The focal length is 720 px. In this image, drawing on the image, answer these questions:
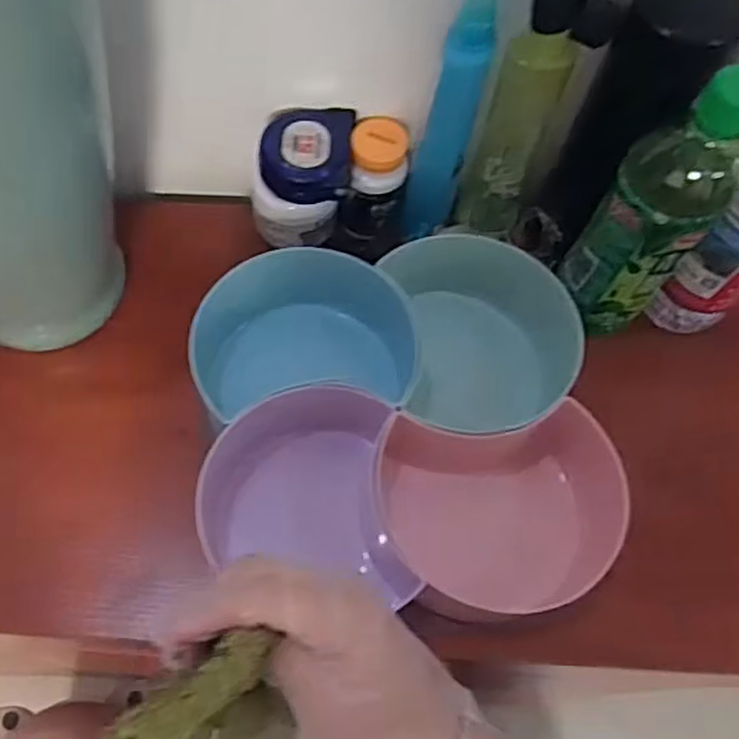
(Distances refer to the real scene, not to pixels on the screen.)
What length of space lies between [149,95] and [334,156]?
15.0 centimetres

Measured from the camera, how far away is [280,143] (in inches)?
19.92

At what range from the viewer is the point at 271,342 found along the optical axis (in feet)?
1.740

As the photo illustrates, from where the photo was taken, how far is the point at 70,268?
0.476 meters

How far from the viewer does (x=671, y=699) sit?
4.413ft

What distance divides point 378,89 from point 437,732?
44.7 cm

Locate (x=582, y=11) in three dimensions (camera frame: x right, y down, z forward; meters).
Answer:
(0.121, -0.209, 0.458)

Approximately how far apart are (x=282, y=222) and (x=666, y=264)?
0.265 m

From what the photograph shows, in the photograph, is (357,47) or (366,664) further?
(357,47)

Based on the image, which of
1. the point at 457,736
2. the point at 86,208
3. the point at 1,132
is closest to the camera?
the point at 457,736

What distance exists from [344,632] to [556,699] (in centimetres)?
132.6

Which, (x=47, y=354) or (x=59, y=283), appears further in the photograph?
(x=47, y=354)

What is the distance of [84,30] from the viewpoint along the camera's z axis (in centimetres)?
36.7

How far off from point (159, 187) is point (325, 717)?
460mm

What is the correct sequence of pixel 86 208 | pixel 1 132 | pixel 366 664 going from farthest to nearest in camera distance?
pixel 86 208 > pixel 1 132 > pixel 366 664

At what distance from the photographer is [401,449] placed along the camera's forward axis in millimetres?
530

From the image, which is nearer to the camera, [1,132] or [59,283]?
[1,132]

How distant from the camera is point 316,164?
0.510 m

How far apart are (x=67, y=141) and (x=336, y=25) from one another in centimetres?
23.0

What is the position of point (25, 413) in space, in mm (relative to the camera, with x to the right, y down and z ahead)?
(-261, 34, 517)

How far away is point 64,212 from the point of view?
44.1cm

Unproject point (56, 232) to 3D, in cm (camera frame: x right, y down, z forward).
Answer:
(-20.3, -8.8, 45.0)

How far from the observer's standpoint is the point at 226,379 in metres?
0.523
